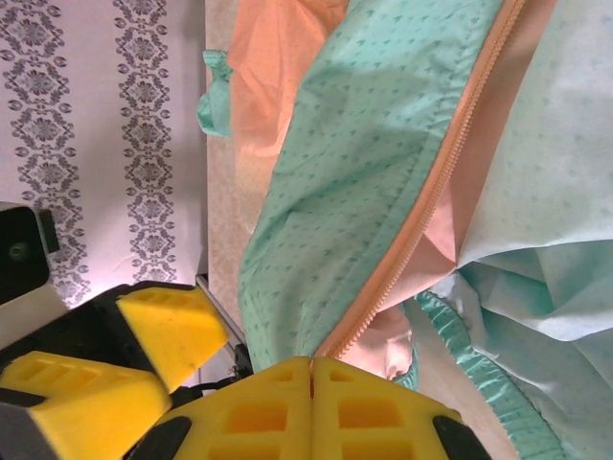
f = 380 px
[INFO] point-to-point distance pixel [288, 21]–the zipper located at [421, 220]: 171 mm
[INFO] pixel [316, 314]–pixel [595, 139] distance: 90 mm
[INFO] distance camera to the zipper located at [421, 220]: 121 mm
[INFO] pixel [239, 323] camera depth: 497 mm
